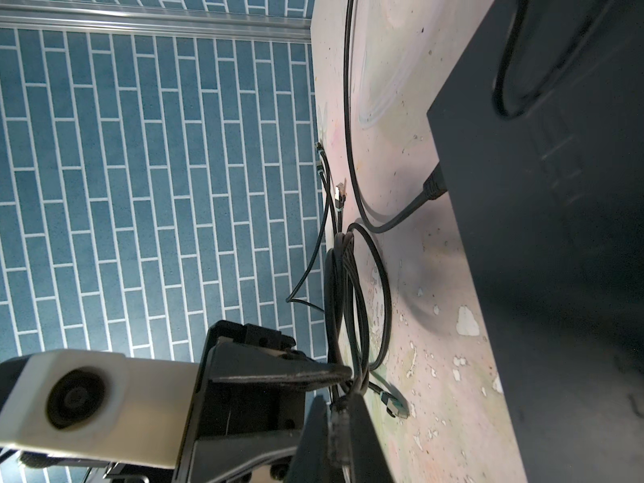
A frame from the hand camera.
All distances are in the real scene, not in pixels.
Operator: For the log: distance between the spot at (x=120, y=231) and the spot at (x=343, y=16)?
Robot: 23.1 in.
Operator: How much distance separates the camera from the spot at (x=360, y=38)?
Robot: 11.9 in.
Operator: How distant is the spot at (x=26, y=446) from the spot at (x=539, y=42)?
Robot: 7.7 in.
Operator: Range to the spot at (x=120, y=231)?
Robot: 24.2 in.
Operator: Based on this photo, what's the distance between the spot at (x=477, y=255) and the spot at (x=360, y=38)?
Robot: 11.2 in.
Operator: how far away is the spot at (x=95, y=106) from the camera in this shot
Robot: 23.6 in.
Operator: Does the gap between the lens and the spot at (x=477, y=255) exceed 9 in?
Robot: No.
